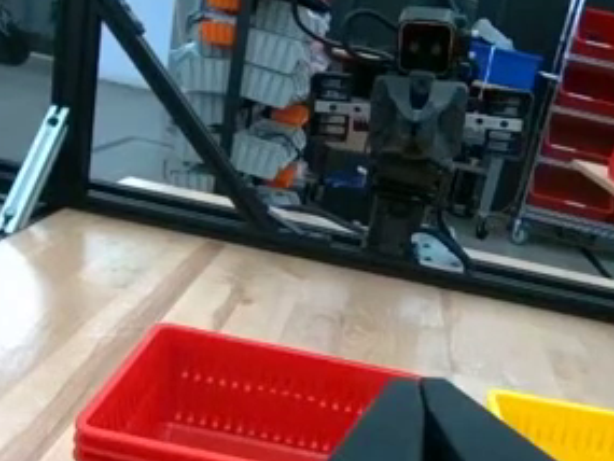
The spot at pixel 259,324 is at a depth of 57.4 cm.
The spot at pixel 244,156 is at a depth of 278.6 cm.
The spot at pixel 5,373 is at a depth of 43.6 cm.
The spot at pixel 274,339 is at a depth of 55.0 cm.
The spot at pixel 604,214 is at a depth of 361.9 cm.
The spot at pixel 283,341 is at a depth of 54.9 cm.
